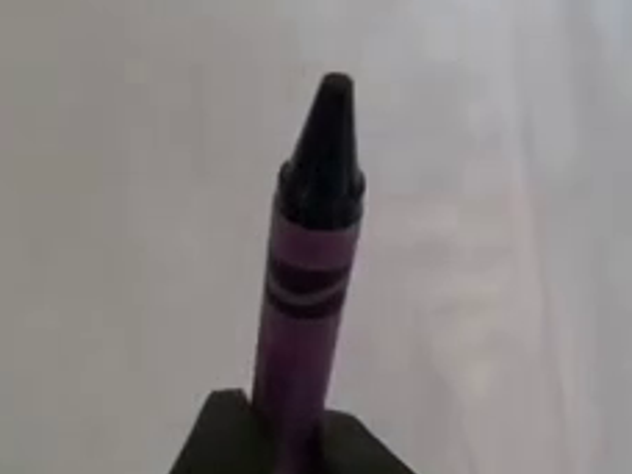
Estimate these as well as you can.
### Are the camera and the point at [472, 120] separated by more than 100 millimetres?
yes

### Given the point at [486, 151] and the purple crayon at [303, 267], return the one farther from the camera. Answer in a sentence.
Of the two, the point at [486, 151] and the purple crayon at [303, 267], the farther is the point at [486, 151].

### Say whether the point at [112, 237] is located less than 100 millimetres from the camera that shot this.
no

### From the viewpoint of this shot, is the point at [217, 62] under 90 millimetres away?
no

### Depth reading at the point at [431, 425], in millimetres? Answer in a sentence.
From the viewpoint of this photo, the point at [431, 425] is 206 millimetres away.

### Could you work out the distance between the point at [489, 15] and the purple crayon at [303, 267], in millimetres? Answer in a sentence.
Taking depth into account, the point at [489, 15] and the purple crayon at [303, 267] are 111 millimetres apart.

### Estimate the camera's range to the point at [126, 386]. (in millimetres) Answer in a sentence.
Along the camera's viewing axis, the point at [126, 386] is 194 millimetres out.

